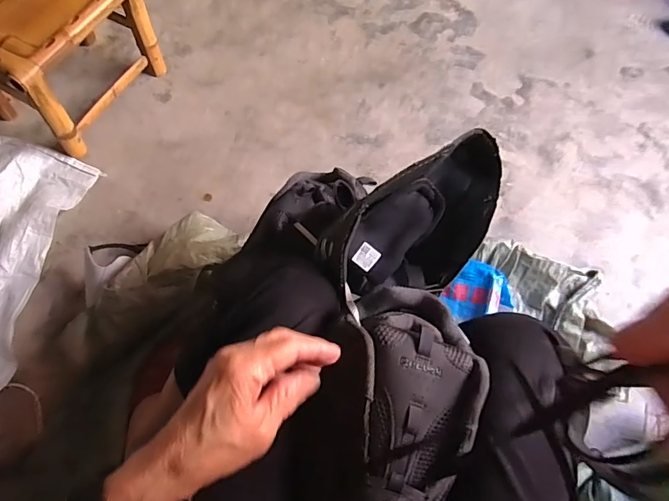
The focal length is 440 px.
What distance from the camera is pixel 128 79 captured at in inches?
40.17

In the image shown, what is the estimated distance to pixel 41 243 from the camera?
85.1 centimetres

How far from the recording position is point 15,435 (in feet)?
2.300

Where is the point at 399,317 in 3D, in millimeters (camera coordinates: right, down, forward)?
(51, 56, 390)

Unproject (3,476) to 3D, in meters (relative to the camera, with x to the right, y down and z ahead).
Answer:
(-0.558, 0.383, 0.670)

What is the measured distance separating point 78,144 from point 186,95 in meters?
0.301

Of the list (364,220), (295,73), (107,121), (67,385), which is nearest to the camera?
(364,220)

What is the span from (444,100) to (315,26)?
42.2cm

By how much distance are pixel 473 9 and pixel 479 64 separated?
0.223 meters

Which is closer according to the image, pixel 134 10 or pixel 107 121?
pixel 134 10

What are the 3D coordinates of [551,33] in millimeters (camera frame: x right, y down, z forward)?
(561, -581, 1283)

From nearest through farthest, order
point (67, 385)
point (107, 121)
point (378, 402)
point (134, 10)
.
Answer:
point (378, 402) → point (67, 385) → point (134, 10) → point (107, 121)

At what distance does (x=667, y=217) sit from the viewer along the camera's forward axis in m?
1.063

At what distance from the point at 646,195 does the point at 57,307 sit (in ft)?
4.139

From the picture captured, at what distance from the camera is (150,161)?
3.250 feet

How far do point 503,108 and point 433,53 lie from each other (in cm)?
23.8

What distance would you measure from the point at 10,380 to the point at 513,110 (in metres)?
1.239

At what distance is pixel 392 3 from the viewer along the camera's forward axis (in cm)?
129.7

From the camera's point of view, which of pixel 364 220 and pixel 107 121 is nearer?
pixel 364 220

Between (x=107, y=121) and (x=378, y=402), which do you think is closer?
(x=378, y=402)

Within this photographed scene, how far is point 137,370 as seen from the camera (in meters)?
0.768

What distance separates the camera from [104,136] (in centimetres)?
102.3

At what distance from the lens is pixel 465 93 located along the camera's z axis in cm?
116.7
